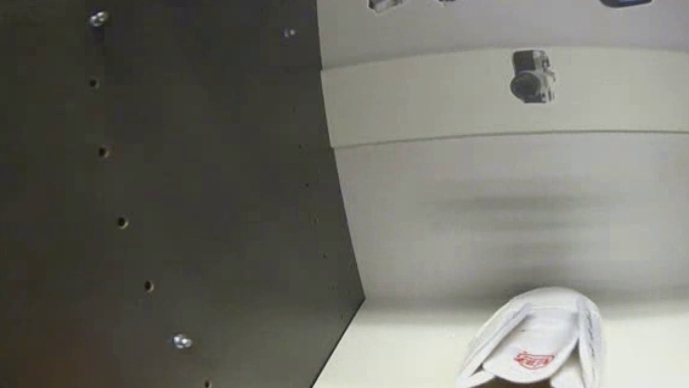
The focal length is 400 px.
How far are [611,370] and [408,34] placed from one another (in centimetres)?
31.7

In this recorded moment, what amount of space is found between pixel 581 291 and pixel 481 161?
157mm

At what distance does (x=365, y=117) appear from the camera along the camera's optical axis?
30.9 centimetres

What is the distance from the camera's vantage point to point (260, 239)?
23.7cm

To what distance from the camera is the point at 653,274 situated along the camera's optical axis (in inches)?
10.02

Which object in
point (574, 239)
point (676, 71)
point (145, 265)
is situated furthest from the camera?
point (574, 239)

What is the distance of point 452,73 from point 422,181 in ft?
0.33

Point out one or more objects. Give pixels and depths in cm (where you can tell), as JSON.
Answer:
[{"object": "back wall", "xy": [527, 207], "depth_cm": 28.1}, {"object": "white shoe", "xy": [542, 338]}, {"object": "open shoe cabinet", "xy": [139, 195], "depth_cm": 15.8}]

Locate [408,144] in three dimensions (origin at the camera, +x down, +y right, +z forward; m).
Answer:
(-0.044, 0.048, 0.303)

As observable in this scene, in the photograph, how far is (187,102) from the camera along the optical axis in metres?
0.19

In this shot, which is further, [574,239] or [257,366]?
[574,239]

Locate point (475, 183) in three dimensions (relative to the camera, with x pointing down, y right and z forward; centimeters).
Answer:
(-1.1, 9.9, 29.2)

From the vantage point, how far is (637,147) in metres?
0.23

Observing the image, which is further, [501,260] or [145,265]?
[501,260]

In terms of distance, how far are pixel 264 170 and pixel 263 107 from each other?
45 millimetres

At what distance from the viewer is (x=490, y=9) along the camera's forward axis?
0.26 metres

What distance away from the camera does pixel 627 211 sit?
25.0 cm

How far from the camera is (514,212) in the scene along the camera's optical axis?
0.942 feet
